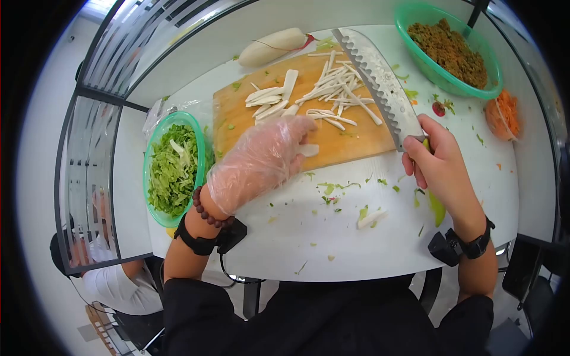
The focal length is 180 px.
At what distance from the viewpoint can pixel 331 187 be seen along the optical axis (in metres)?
0.28

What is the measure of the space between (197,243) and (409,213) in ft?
1.04

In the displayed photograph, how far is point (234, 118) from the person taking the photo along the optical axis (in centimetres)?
31.8

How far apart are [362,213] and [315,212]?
0.244ft

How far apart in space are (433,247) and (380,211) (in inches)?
4.06

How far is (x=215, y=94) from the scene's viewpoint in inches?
13.31

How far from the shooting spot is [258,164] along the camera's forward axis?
0.20 meters

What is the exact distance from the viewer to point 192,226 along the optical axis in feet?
0.72

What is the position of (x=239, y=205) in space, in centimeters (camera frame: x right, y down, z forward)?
(-6.5, 1.9, 20.4)

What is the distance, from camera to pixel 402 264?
235 mm

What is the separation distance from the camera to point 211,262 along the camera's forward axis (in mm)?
345

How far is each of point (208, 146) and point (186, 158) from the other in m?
0.05

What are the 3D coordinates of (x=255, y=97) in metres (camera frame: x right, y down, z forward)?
(-0.069, -0.160, 0.288)

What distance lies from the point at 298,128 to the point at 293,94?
11.4 centimetres

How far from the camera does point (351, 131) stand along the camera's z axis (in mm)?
253

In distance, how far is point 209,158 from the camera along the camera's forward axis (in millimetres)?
309

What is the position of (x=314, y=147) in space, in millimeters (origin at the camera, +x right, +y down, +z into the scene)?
(28, -59, 262)

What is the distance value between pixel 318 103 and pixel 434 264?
330mm
